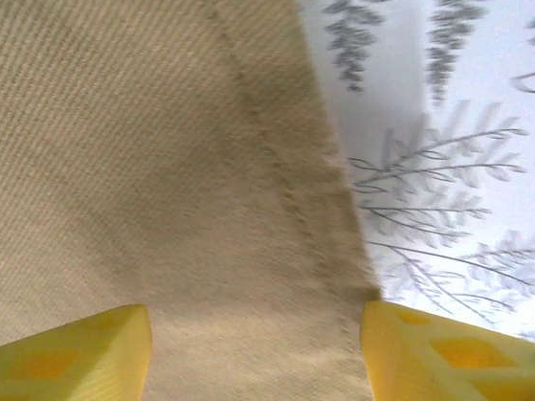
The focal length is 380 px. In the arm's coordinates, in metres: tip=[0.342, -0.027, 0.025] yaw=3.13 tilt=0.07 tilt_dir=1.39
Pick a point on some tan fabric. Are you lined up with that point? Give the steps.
Tan fabric: at (139, 147)
Where the gripper would land: (256, 283)
Error right in the picture ≈ -0.026 m
Error up in the picture ≈ 0.042 m
Picture right, in the arm's axes = (cos(yaw), sin(yaw)) = (cos(3.13), sin(3.13)) = (-1.000, 0.012)
Picture up, in the arm's axes = (-sin(yaw), cos(yaw)) = (-0.012, -1.000)
Move = error right · picture right + error up · picture up = -0.026 · (-1.000, 0.012) + 0.042 · (-0.012, -1.000) = (0.025, -0.042) m
New position = tip + move = (0.342, -0.027) + (0.025, -0.042) = (0.367, -0.069) m
Distance to move = √(0.025² + (-0.042)²) = 0.049 m
Lined up (within 0.02 m)? 0.049 ≥ 0.02, so no
